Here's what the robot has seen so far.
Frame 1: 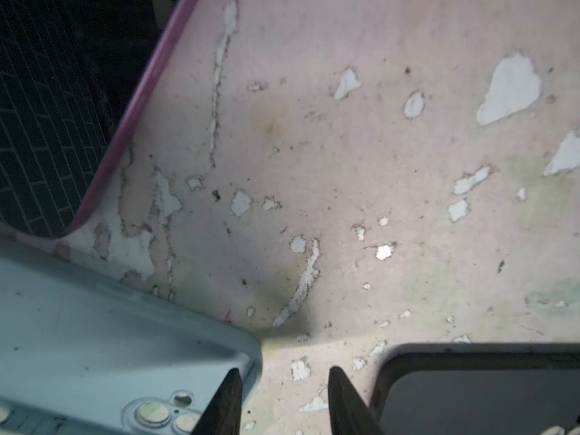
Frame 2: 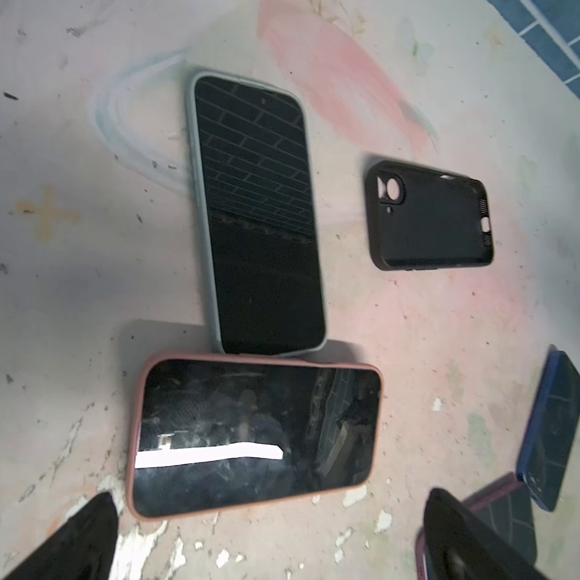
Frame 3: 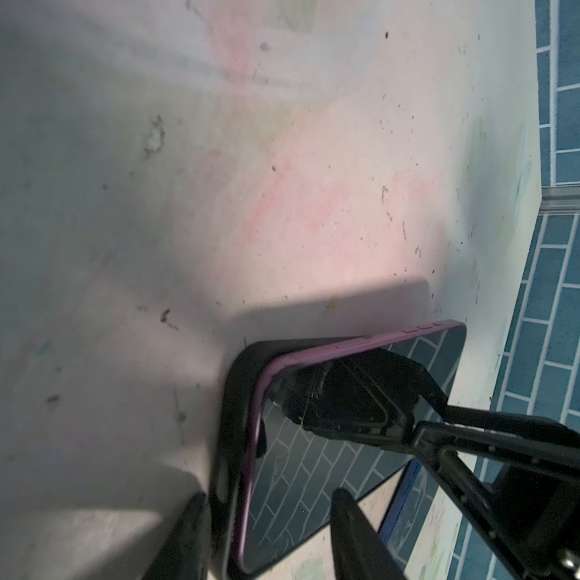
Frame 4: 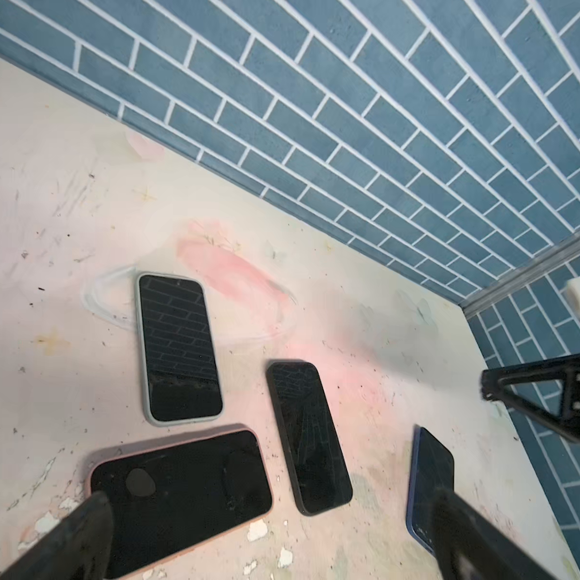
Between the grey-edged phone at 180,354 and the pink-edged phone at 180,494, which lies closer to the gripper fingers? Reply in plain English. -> The pink-edged phone is nearest.
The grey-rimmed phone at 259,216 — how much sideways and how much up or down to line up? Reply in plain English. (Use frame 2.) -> Correction is 3 millimetres left and 52 millimetres up.
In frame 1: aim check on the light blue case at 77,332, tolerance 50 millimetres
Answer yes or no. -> No
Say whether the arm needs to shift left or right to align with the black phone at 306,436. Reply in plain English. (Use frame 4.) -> From what I can see, right.
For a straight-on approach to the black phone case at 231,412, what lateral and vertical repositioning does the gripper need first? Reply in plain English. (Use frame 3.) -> Correction is 10 millimetres left and 22 millimetres up.
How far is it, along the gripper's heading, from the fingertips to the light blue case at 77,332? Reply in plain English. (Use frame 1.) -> Approx. 9 millimetres.
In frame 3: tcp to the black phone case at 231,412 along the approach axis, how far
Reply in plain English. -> Looks like 11 millimetres.
